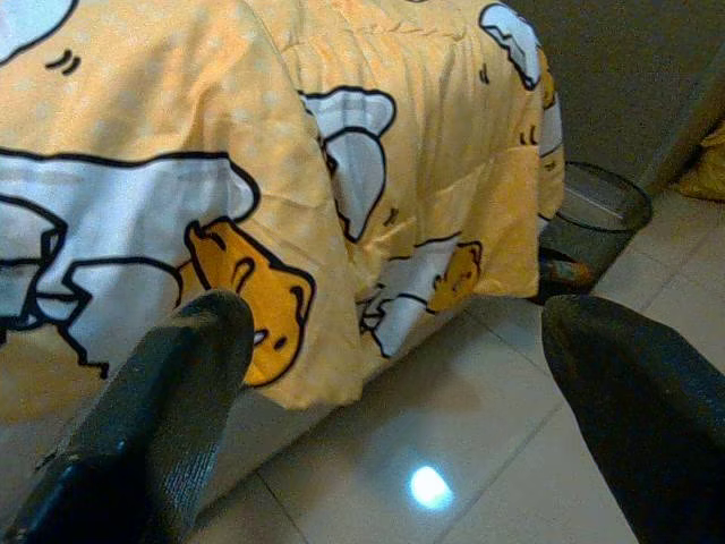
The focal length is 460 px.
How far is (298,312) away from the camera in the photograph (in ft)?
1.202

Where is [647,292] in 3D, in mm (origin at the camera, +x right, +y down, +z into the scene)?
(663, 53, 1059)

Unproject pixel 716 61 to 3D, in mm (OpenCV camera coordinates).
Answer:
(748, -439, 965)

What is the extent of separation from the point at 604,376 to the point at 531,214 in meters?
0.638

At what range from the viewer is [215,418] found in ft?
0.275

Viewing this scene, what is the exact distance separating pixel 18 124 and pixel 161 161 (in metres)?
0.088

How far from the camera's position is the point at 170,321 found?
0.080 metres

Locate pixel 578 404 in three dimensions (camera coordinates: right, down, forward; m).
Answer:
(0.043, 0.026, 0.090)

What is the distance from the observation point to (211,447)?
8.2 cm

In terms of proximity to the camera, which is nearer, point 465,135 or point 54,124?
point 54,124

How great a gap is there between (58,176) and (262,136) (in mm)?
137

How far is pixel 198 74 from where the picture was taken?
340 mm

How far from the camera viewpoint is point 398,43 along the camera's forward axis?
472mm

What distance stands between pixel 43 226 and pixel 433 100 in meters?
0.376

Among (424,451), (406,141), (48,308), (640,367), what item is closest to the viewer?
(640,367)

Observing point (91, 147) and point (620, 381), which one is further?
point (91, 147)

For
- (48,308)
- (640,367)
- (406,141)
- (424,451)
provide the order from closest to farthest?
1. (640,367)
2. (48,308)
3. (406,141)
4. (424,451)

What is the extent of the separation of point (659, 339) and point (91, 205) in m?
0.337

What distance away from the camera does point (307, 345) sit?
376mm

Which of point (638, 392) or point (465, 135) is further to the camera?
point (465, 135)

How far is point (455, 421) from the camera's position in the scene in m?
0.814

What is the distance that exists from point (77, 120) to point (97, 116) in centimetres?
1.3

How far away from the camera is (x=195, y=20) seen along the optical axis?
0.345 metres
